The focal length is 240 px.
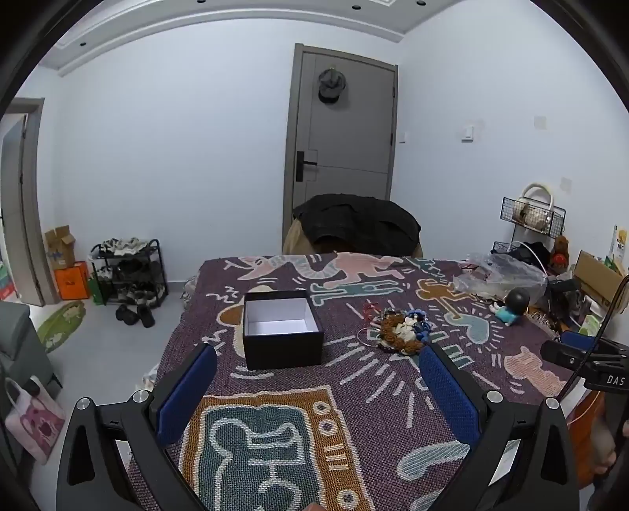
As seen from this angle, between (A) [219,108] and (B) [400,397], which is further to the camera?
(A) [219,108]

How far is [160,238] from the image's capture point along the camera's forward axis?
5.358 feet

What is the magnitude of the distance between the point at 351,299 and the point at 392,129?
5.976 feet

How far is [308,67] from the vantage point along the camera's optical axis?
1339mm

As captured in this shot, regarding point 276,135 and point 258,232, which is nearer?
point 276,135

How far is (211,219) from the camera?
1695mm

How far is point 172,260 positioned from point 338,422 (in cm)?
194.6

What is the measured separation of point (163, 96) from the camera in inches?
46.19

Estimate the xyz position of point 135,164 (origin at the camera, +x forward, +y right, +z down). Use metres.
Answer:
(1.339, -1.395, -0.837)

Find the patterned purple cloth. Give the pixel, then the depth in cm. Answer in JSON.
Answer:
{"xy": [354, 393], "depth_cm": 27.9}

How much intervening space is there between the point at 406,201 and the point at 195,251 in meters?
1.690

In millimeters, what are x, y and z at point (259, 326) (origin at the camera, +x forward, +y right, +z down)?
(396, -97, 89)

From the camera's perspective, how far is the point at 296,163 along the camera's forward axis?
1.666 metres

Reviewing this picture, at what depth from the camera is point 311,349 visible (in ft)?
1.017

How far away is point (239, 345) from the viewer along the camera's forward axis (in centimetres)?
34.7

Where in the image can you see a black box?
[281,328]

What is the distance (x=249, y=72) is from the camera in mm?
1275

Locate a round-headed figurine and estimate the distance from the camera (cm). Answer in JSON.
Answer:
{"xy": [511, 307], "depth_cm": 40.3}

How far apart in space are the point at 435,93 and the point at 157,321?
2.504 meters

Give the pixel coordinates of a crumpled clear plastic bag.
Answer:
(499, 275)

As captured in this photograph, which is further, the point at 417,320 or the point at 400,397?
the point at 417,320

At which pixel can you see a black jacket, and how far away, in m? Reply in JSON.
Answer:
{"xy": [355, 224], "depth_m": 0.865}
